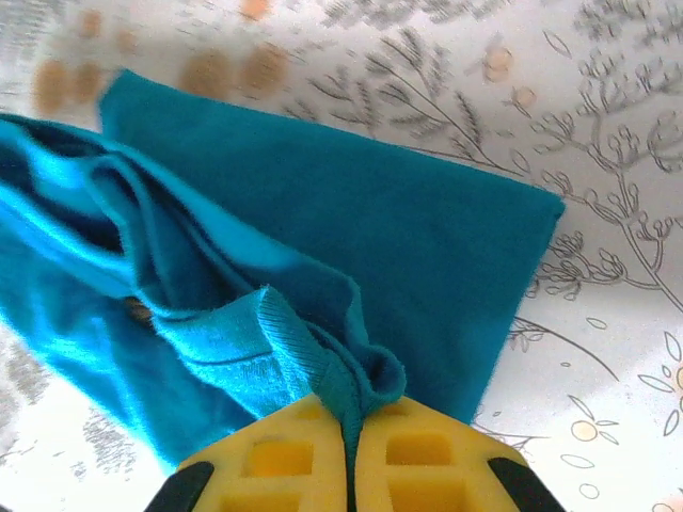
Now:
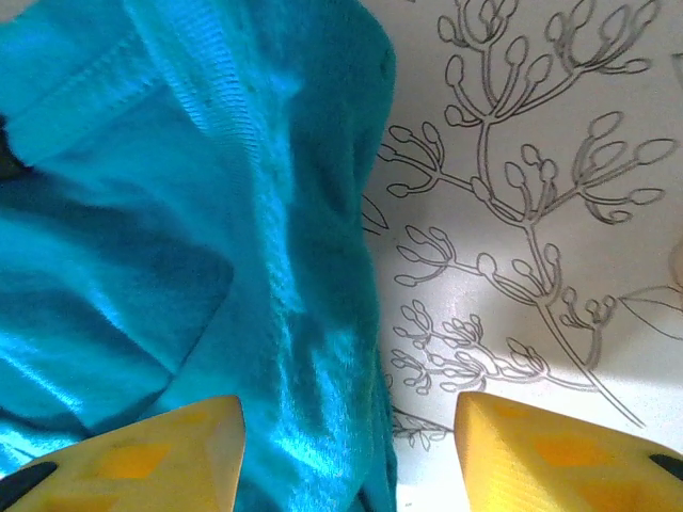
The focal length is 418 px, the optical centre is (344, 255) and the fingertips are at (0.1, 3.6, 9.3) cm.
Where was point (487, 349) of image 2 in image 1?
[584, 257]
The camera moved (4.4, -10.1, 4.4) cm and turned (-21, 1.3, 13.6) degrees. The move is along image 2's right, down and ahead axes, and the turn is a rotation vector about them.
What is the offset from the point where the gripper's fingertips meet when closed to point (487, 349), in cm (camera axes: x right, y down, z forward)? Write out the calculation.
Match in image 1: (584, 257)
Lens distortion: small
Corrected for the turn = (584, 257) rotated by (21, -1.3, -13.6) degrees = (568, 37)
Shift in y = 37 - 349 = -312 px
Pixels from centre = 37 - 255 = -218 px
Depth = (focal length · move down - pixels from centre · move ahead) / shift = (418 · (-10.1) - (-218) · 4.4) / (-312) = (-4221.8 - (-959.2)) / (-312) = -3262.6 / (-312) = 10.5 cm
Right of the camera = (x - centre x) · depth / focal length = (487 - 344) · 10.5 / 418 = 3.6 cm
Down from the camera = (y - centre y) · depth / focal length = (349 - 255) · 10.5 / 418 = 2.4 cm
From the fingertips = (right, down, depth) - fingertips = (3.6, 2.4, 10.5) - (0.1, 3.6, 9.3) = (3.5, -1.2, 1.2) cm
Between the fingers? maybe
